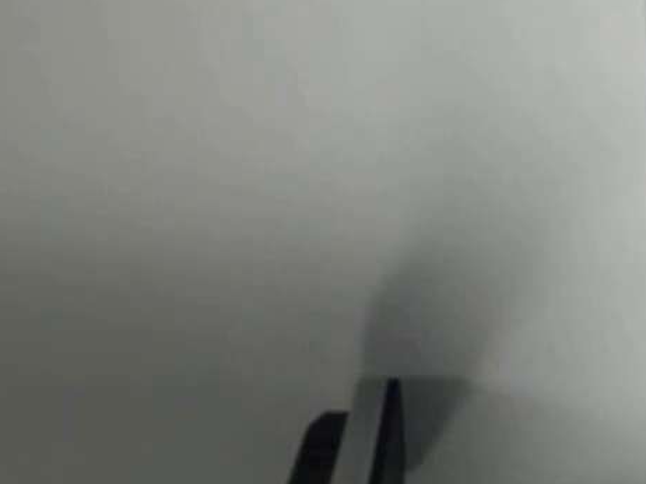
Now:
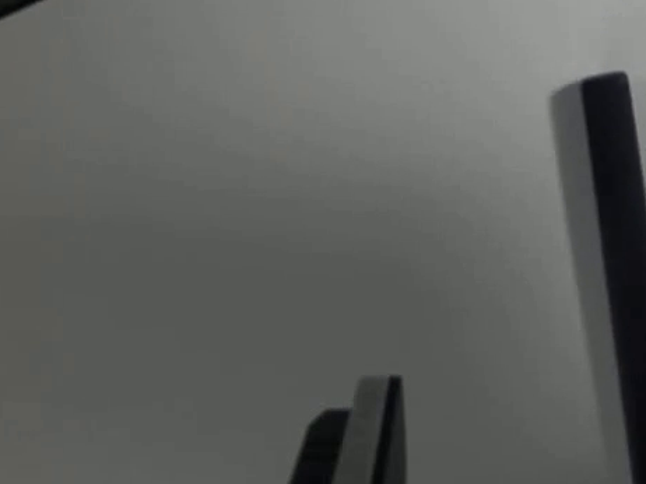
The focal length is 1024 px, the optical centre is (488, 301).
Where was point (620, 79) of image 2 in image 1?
moved
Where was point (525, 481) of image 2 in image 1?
hidden
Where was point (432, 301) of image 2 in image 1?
[163, 263]
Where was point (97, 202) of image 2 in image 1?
out of view
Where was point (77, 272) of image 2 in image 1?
out of view
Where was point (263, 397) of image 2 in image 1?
out of view
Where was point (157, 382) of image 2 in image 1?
out of view
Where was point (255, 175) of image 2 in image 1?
out of view
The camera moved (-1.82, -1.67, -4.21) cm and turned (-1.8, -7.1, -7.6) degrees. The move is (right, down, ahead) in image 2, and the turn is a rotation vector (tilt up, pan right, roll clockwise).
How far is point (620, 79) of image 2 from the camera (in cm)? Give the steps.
Same point in image 1: it moved, so can't triangulate
Estimated depth ≈ 18.5 cm
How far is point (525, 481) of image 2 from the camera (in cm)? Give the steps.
Same point in image 1: hidden, so can't triangulate
Estimated depth ≈ 21.8 cm
